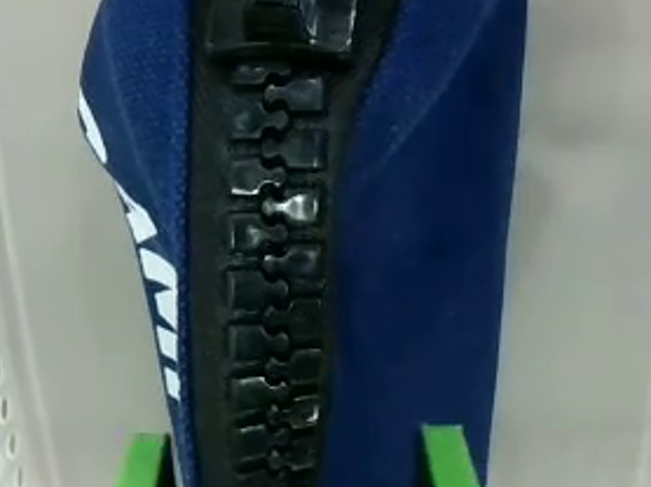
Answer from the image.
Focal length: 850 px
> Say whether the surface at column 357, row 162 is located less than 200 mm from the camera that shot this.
Yes.
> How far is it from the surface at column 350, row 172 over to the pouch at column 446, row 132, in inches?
0.8 in.
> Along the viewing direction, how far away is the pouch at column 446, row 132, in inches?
5.3 in.
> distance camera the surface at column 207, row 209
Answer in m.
0.118 m.
